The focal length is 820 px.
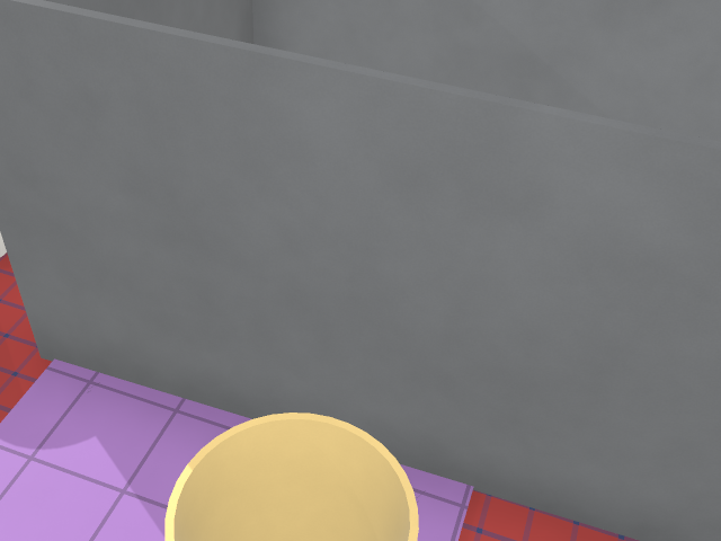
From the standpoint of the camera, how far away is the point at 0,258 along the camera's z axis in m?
0.524

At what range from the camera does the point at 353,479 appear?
0.319 metres

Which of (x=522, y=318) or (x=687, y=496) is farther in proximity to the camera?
(x=687, y=496)

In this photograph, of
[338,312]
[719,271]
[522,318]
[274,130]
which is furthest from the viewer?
[338,312]

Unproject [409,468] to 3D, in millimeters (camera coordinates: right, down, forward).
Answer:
(25, 101, 422)

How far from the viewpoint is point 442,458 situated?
40.9 centimetres

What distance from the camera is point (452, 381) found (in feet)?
1.214

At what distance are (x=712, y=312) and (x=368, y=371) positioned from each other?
0.502ft

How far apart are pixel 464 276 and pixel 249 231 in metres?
0.093

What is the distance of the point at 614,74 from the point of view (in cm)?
56.4

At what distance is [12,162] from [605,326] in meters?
0.265

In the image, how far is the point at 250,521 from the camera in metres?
0.334

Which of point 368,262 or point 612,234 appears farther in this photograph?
point 368,262

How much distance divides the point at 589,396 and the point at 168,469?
21.0 centimetres

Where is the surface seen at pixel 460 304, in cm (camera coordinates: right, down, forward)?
(4.1, 1.4, 33.8)

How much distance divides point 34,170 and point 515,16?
341mm

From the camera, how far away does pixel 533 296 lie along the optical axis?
12.71 inches

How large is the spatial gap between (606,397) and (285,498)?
140 mm

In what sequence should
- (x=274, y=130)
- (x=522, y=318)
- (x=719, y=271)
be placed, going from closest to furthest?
(x=719, y=271) < (x=274, y=130) < (x=522, y=318)

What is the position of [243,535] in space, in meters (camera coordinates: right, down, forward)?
(-0.048, 0.108, 0.336)

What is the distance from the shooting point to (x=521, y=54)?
57.6 centimetres

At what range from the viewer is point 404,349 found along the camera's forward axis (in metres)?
0.366
